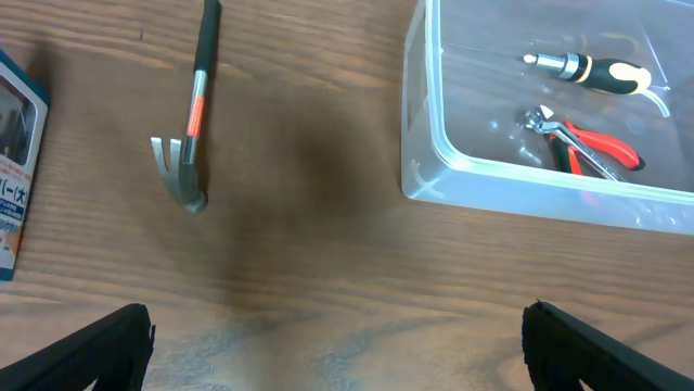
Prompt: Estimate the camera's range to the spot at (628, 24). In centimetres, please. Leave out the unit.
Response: 39.1

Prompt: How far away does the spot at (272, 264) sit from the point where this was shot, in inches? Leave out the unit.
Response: 9.8

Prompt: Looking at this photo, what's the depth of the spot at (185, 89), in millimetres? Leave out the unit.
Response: 278

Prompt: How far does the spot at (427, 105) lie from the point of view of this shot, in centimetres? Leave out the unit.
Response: 19.9

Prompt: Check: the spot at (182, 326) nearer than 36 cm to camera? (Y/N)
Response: Y

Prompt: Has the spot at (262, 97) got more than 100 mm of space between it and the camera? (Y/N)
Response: Y

